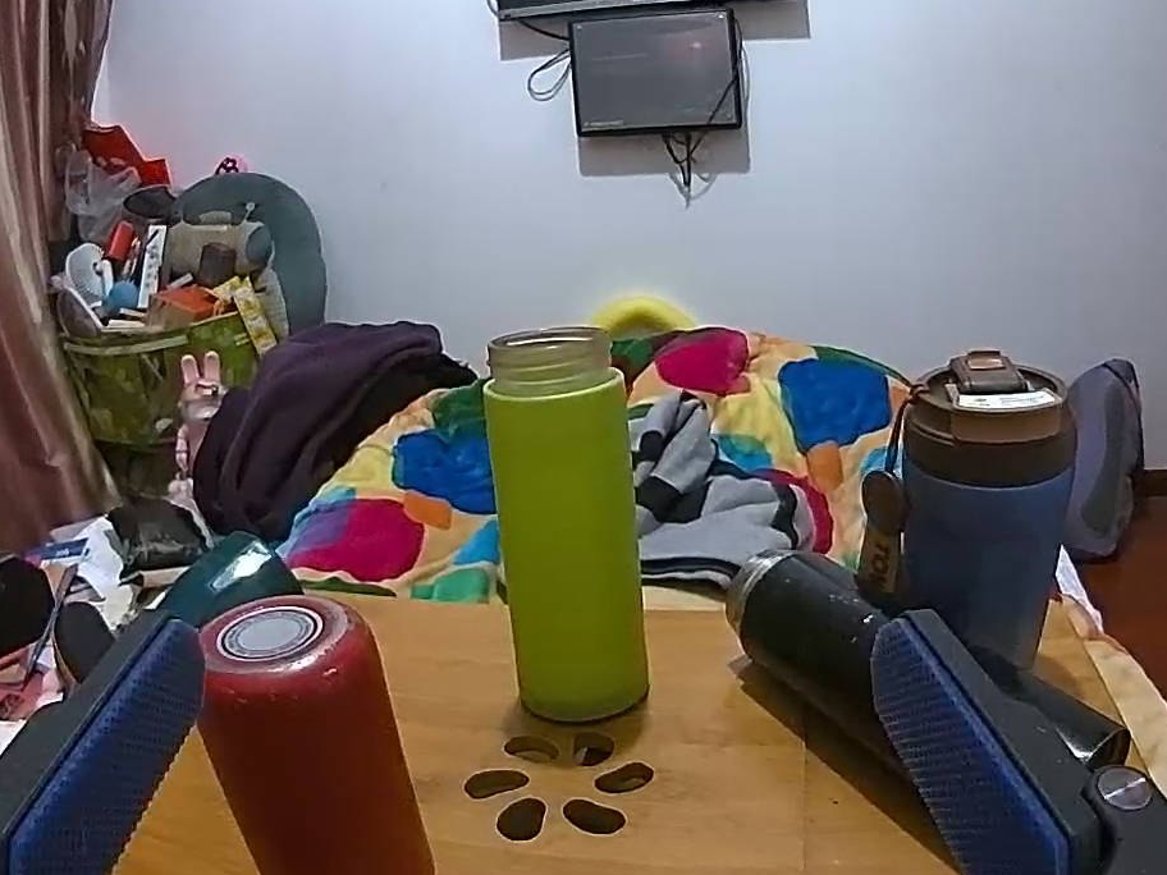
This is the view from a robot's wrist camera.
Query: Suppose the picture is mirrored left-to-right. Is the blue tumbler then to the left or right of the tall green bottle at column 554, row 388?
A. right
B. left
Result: B. left
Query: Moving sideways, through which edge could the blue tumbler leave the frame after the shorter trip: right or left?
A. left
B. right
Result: B. right
